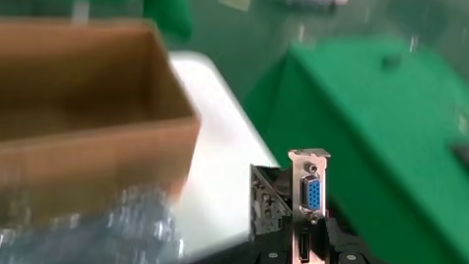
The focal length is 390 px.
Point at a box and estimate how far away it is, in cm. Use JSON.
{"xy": [83, 115], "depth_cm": 65.3}
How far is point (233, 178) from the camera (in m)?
0.653
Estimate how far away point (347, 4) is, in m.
3.719
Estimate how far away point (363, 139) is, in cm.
91.2
